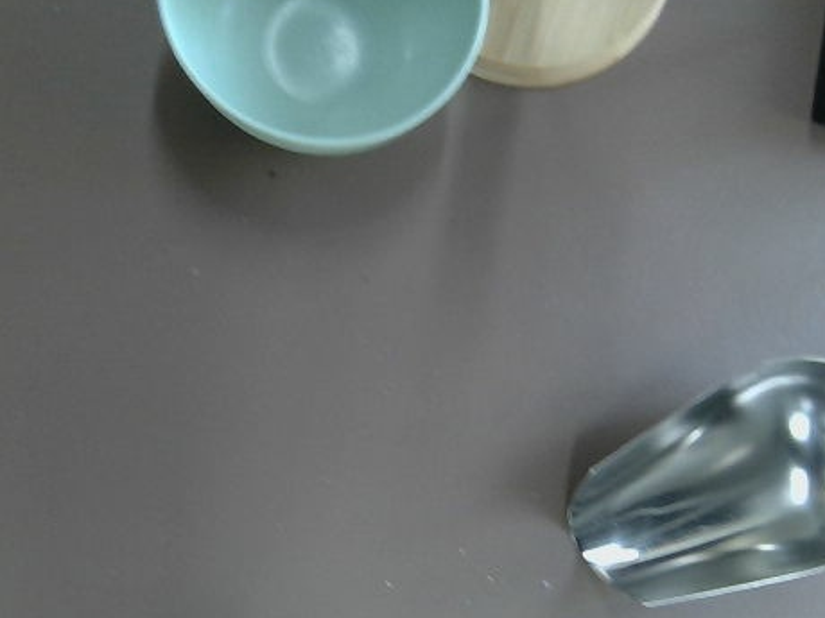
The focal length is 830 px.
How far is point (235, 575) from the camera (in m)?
0.378
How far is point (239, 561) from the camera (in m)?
0.378
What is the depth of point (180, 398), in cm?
37.8
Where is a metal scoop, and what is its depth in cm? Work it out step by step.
Position in the image: (772, 479)
Endpoints: (731, 384), (823, 566)
Apparent span = √((823 − 731)² + (566 − 384)²) = 204 px
True span ≈ 9.3 cm
Distance from the camera = focal length × true span / apparent span = 830 × 9.3 / 204 = 37.8 cm
